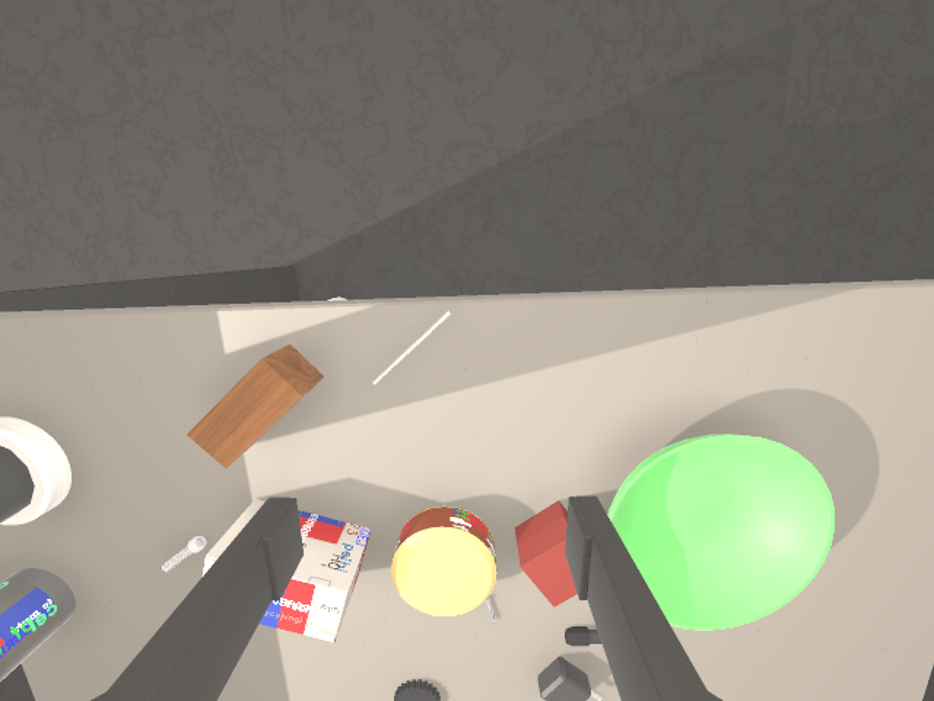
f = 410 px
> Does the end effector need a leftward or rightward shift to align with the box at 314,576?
left
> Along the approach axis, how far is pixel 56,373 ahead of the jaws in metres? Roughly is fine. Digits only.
0.21
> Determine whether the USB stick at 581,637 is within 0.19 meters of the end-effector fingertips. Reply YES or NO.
NO.
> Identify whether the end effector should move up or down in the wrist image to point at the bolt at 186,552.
down
